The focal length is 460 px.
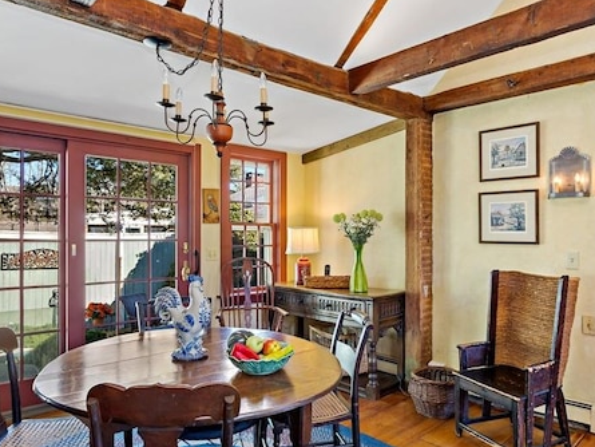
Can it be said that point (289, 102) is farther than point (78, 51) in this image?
Yes

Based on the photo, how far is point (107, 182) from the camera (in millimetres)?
3943

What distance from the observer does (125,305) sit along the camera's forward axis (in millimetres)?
3990

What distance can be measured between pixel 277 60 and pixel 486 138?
1797 millimetres

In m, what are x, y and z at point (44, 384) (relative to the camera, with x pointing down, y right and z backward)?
(0.63, -0.97, -1.87)

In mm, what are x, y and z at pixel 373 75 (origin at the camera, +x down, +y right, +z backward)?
(-996, 521, -3079)

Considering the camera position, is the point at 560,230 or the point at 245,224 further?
the point at 245,224

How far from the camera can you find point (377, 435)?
302 cm

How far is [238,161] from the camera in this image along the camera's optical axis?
186 inches

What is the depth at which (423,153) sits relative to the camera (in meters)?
3.80

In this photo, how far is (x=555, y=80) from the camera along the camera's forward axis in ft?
9.76

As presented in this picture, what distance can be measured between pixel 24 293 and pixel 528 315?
3654 millimetres

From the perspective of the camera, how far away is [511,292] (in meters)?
3.14

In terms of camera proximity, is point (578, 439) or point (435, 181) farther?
point (435, 181)

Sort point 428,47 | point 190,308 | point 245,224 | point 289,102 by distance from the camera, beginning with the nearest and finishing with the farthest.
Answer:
point 190,308, point 428,47, point 289,102, point 245,224

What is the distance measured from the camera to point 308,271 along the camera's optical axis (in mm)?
4521

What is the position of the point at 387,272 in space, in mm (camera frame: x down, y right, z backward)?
(457, 847, -4234)

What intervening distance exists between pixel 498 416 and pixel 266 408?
2.06 metres

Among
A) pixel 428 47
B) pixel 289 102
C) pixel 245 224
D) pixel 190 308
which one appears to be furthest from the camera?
pixel 245 224

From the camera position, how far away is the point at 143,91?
334cm

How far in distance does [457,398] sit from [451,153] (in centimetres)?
196

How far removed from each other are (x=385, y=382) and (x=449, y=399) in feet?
2.57

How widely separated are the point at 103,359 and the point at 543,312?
103 inches
